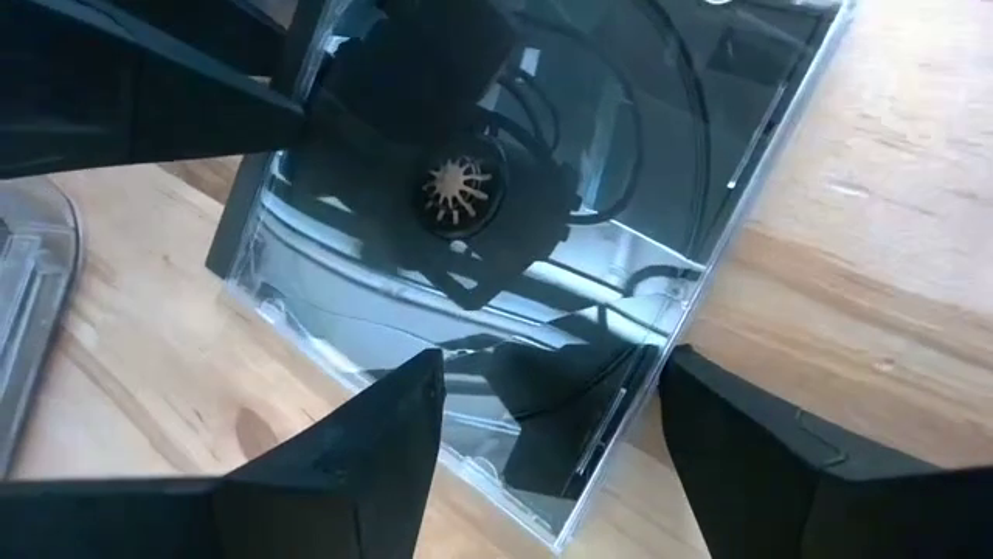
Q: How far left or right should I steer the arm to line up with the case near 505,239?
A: Left 11 mm.
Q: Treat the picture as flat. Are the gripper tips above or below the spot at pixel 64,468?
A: Above.
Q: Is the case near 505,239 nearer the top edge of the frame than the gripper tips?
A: Yes.
